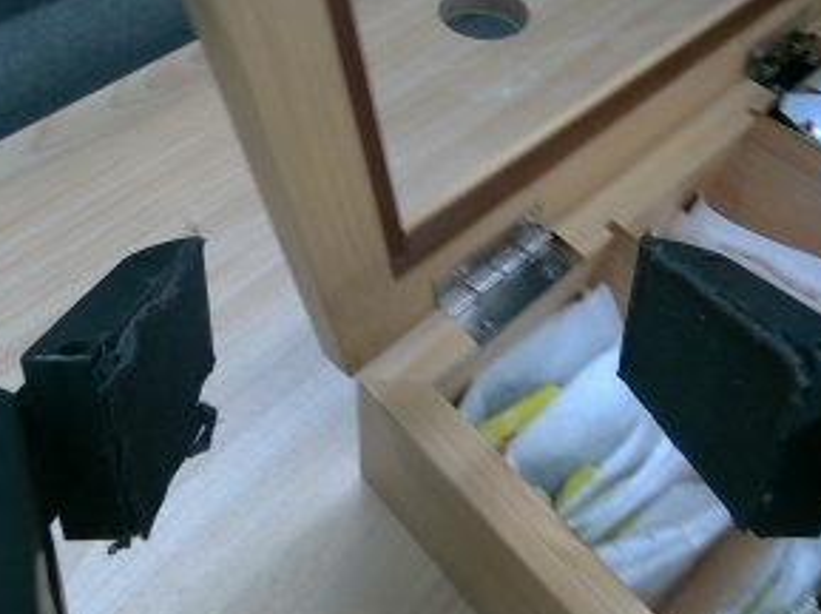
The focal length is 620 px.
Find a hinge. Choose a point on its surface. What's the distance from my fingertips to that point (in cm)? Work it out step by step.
Where the fingertips would meet: pixel (429, 304), depth ≈ 11.2 cm
Hinge: pixel (498, 282), depth ≈ 15.5 cm
Ahead = object depth - fingertip depth = 15.5 - 11.2 = 4.3 cm
Right of the fingertips ≈ 2.1 cm
Down from the fingertips ≈ -0.5 cm
Straight-line distance = √(ahead² + right² + down²) = √(4.3² + 2.1² + (-0.5)²) = 4.8 cm
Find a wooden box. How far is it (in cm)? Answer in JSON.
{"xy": [427, 135], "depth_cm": 28.8}
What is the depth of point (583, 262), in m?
0.16
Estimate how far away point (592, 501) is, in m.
0.16
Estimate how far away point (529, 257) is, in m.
0.16
